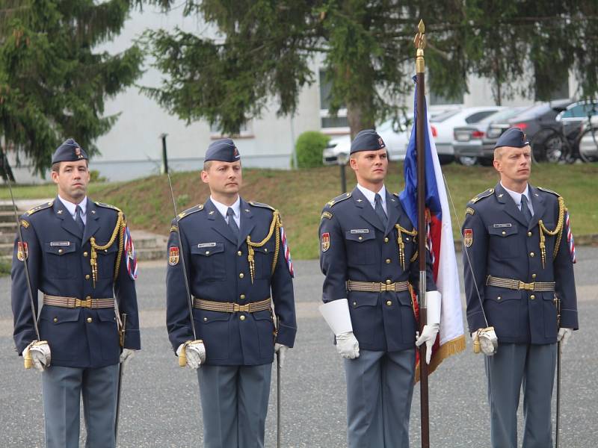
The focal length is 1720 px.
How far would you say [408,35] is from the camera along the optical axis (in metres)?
30.0

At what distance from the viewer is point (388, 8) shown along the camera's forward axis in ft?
98.1

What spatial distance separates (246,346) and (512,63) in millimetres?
22709

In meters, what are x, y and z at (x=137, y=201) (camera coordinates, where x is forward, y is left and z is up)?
(31.88, 2.99, 0.41)

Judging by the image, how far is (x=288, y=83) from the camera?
31522 mm

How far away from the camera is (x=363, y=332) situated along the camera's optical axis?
9.10 m

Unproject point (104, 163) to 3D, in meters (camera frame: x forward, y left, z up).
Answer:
(50.69, 5.75, 1.78)

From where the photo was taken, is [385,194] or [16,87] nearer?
[385,194]

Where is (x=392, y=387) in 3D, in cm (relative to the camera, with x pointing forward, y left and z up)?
(914, -50, -87)

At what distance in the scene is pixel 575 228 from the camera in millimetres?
26876

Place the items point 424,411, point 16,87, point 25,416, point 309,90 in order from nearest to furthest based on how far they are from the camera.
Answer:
point 424,411 < point 25,416 < point 16,87 < point 309,90

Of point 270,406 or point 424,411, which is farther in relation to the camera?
point 270,406

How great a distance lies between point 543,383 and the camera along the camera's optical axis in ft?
30.9

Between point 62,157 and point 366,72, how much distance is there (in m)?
20.4

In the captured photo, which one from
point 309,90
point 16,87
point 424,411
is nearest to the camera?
point 424,411

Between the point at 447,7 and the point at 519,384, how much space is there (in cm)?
2084

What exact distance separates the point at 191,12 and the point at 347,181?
166 inches

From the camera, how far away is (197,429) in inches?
451

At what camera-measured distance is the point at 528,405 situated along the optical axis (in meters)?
9.45

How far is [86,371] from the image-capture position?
8.91 m

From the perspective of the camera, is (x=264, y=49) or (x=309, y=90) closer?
(x=264, y=49)

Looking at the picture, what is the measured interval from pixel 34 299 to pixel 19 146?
20.0 meters

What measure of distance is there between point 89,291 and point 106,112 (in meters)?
40.9
